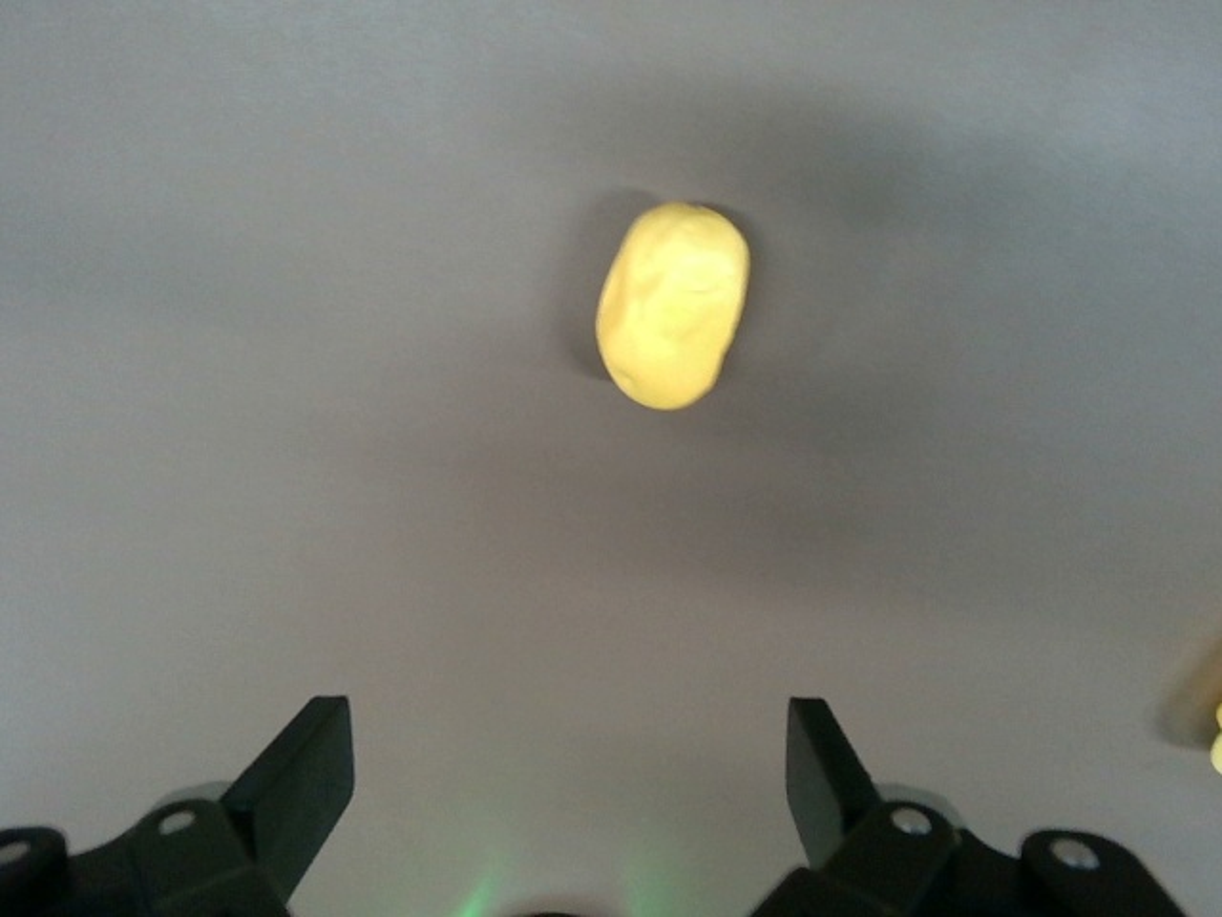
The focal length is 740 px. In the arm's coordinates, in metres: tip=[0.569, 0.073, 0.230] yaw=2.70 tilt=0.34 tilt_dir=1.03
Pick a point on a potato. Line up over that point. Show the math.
Potato: at (673, 306)
Spot straight below the gripper: (610, 407)
Offset right in the picture ≈ 0.028 m
Offset up in the picture ≈ 0.063 m
Picture right, in the arm's axes = (cos(yaw), sin(yaw)) = (cos(2.70), sin(2.70)) = (-0.904, 0.427)
Picture up, in the arm's axes = (-sin(yaw), cos(yaw)) = (-0.427, -0.904)
Move = offset right * picture right + offset up * picture up = 0.028 * (-0.904, 0.427) + 0.063 * (-0.427, -0.904) = (-0.052, -0.045) m
New position = tip + move = (0.569, 0.073) + (-0.052, -0.045) = (0.517, 0.028) m
Distance to move = sqrt((-0.052)^2 + (-0.045)^2) = 0.069 m
Already lined up (within 0.02 m)? 0.069 >= 0.02, so no
